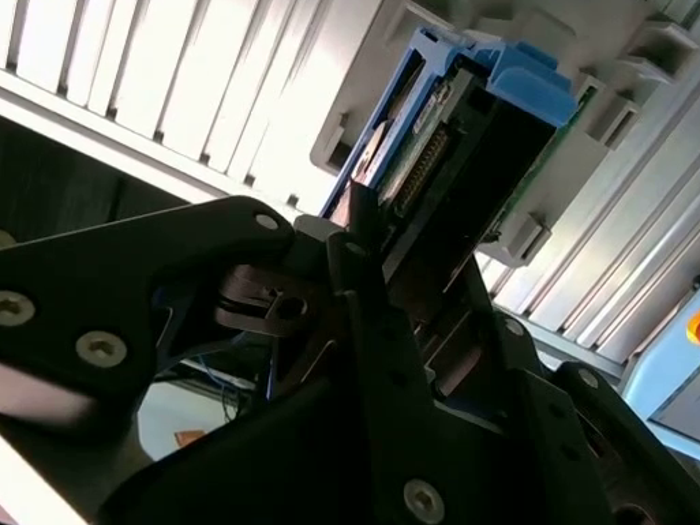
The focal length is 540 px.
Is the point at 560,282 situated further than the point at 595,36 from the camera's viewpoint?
Yes

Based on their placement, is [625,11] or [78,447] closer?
[78,447]

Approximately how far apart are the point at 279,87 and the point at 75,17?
15.5 cm

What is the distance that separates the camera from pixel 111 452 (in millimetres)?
71

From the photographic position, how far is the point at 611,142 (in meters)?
0.397

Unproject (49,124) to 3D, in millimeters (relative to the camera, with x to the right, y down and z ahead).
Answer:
(-241, -111, 439)

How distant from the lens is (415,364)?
9.0 centimetres

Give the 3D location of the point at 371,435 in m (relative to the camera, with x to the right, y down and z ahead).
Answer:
(0.003, 0.023, 0.071)

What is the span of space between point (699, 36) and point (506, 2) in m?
0.144

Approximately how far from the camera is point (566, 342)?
1.663 feet

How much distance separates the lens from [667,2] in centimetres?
38.1

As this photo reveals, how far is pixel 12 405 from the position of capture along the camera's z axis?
0.218ft

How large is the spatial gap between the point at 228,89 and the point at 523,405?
38.6 cm

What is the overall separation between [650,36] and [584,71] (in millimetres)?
46

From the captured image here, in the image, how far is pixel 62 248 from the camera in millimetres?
83

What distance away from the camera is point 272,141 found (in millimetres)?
438

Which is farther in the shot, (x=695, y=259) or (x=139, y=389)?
(x=695, y=259)
